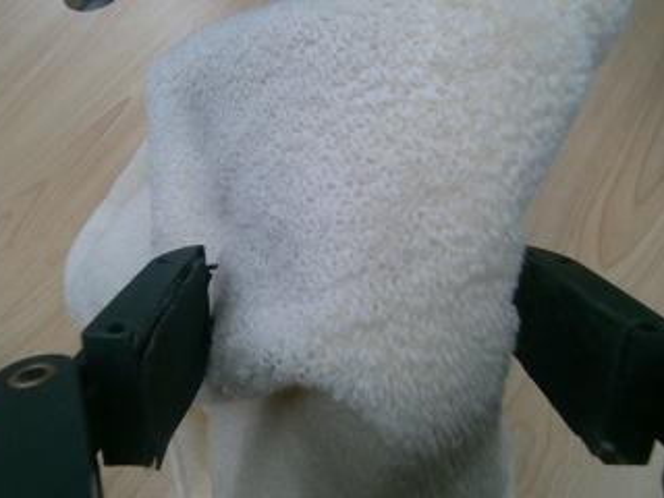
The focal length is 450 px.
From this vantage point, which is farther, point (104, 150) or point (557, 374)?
point (104, 150)

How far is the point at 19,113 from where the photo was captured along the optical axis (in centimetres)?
27.7

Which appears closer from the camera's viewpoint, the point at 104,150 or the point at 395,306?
the point at 395,306

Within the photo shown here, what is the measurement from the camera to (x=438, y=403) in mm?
73

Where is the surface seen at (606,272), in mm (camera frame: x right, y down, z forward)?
(125, 11, 210)

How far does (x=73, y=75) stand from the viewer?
0.286 m

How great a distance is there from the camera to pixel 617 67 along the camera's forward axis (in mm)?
256

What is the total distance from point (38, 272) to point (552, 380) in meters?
0.244

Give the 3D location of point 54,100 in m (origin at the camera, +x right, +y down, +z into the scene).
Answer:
(-0.177, -0.095, 0.278)

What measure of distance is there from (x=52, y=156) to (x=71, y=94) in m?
0.048

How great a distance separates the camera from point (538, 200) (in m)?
0.227

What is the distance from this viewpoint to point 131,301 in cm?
7.4

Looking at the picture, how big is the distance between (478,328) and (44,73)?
33.1cm

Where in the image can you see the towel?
[370, 187]

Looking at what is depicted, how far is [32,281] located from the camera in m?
0.228

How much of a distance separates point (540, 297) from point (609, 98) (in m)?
0.211

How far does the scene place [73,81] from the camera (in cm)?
28.4

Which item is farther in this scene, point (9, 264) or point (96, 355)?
point (9, 264)
